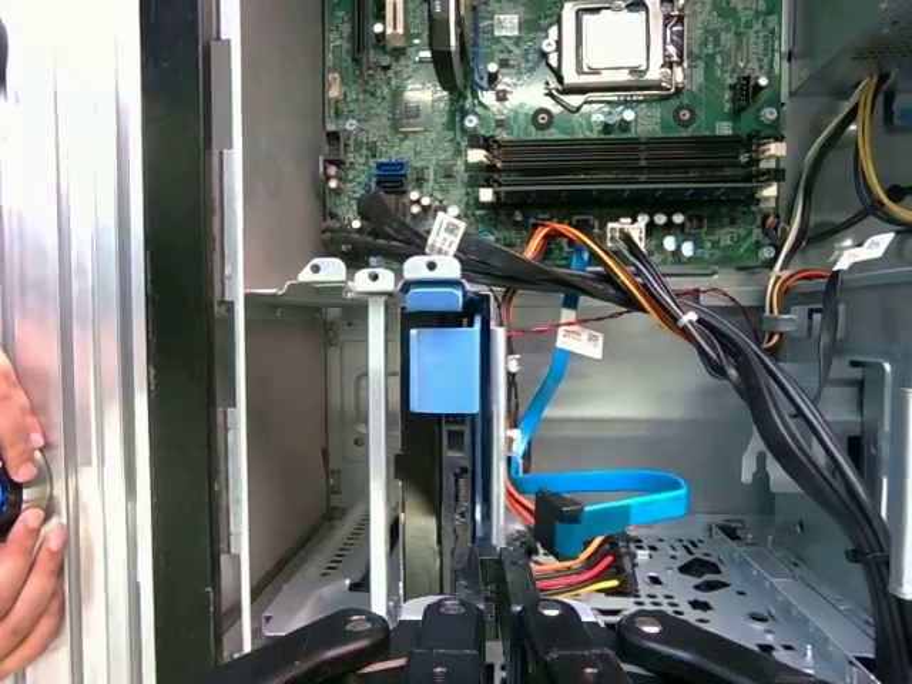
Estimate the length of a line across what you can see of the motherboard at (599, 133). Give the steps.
Real size ≈ 24.1 cm
Edge pixels: (327, 133), (780, 133)
Size in the image = 780 − 327 = 453 px
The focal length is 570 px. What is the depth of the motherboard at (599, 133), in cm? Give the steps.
Depth = focal length × real size ÷ size in the image = 570 × 24.1 ÷ 453 = 30.3 cm
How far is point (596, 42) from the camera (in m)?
0.297
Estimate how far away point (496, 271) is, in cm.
24.8
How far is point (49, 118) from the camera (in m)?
0.346
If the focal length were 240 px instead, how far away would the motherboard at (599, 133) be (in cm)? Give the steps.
Depth = focal length × real size ÷ size in the image = 240 × 24.1 ÷ 453 = 12.8 cm
